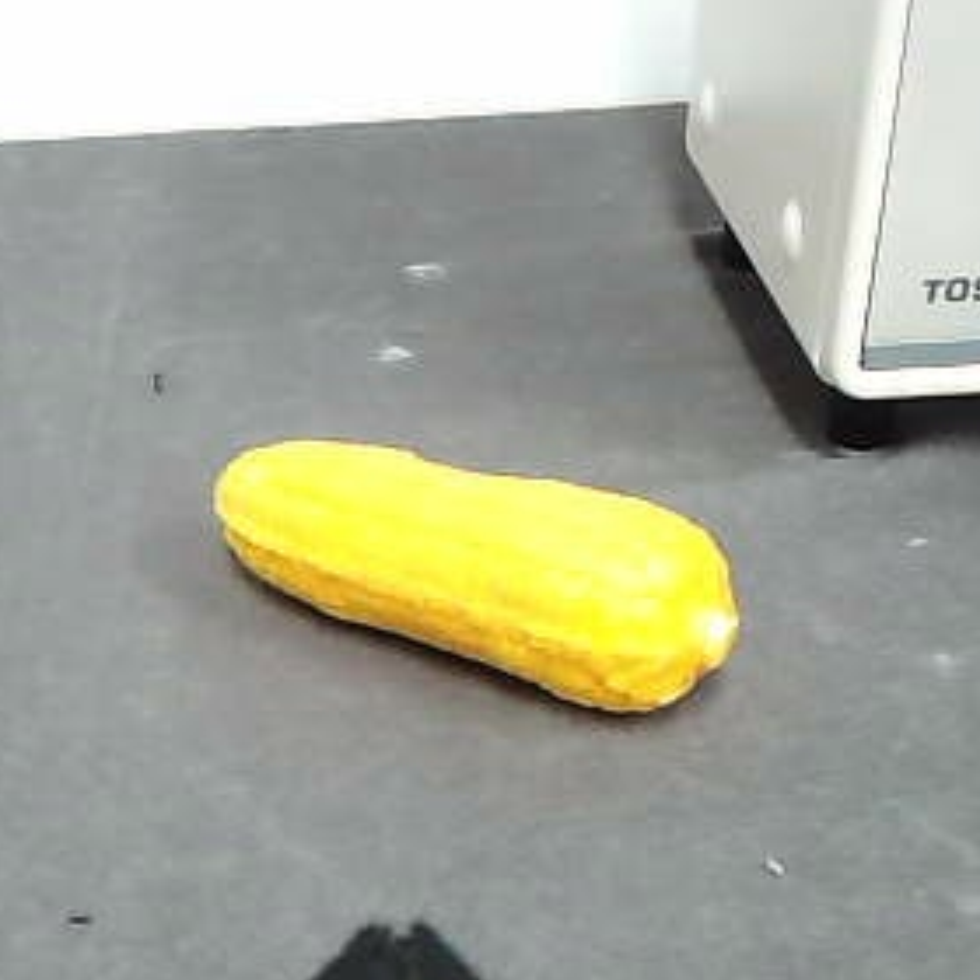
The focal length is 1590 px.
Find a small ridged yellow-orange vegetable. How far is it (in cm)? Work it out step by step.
Position in the image: (589, 593)
Edges: (447, 648), (504, 478)
Apparent size = √((504 - 447)² + (648 - 478)²) = 179 px
Physical size ≈ 4.0 cm
Distance = focal length × physical size / apparent size = 1590 × 4.0 / 179 = 35.5 cm
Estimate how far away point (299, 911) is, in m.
0.30
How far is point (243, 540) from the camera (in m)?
0.38
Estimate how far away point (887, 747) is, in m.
0.33
